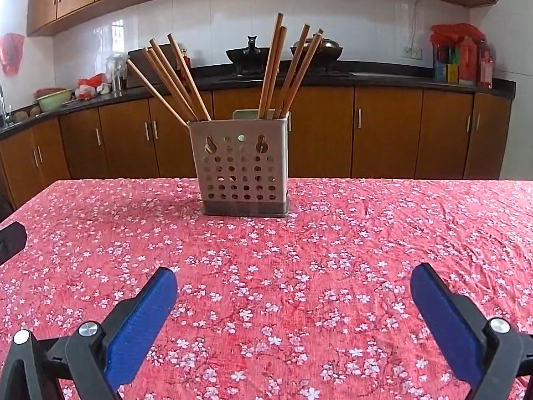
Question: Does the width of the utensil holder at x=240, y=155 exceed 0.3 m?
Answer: nope

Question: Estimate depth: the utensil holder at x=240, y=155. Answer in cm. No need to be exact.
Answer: 37 cm

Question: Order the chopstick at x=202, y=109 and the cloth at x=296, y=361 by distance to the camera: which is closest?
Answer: the cloth

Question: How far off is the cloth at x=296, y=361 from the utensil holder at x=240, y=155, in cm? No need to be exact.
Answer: 26 cm

